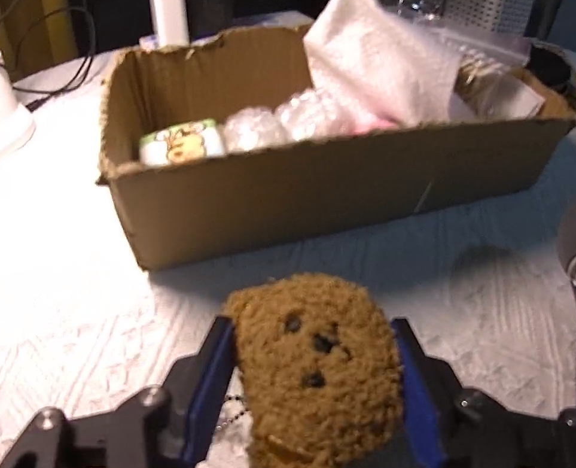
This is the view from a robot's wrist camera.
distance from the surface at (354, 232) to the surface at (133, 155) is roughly 12.6 cm
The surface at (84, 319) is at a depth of 14.9 cm.
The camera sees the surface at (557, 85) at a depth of 28.7 cm.
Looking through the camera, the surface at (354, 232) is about 18.9 cm away.
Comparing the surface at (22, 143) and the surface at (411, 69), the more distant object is the surface at (22, 143).
